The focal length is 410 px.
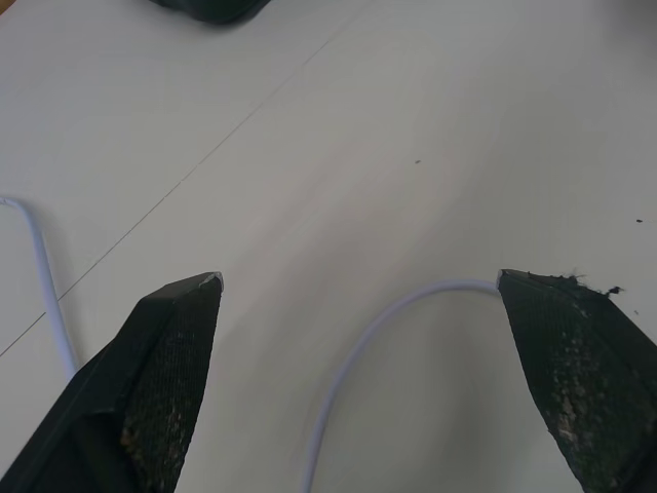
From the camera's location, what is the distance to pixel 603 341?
0.064 meters

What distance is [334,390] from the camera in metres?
0.132

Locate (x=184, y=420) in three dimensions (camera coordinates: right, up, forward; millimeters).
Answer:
(-27, -32, 75)

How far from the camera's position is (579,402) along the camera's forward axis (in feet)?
0.230

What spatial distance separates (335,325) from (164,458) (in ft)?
0.293

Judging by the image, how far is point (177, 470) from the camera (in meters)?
0.071

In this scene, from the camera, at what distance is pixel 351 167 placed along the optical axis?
0.192m

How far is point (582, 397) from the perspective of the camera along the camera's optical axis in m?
0.069

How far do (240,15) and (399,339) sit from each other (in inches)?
10.01

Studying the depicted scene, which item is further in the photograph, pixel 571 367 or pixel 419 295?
pixel 419 295

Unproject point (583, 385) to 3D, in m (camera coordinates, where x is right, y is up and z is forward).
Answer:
(0.044, -0.024, 0.069)

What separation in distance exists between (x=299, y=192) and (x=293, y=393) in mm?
95

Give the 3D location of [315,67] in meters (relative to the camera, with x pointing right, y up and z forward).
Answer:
(-0.008, 0.107, 0.239)

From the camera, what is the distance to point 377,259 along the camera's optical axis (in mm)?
163

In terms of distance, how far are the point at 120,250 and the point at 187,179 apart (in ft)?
0.164

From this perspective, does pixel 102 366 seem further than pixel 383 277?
No

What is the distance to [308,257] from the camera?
173mm

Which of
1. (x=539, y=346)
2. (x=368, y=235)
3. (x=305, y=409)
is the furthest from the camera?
(x=368, y=235)

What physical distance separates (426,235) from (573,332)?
95mm

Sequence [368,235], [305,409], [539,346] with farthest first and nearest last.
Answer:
[368,235]
[305,409]
[539,346]

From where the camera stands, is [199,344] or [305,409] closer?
[199,344]

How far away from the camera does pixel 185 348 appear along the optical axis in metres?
0.077
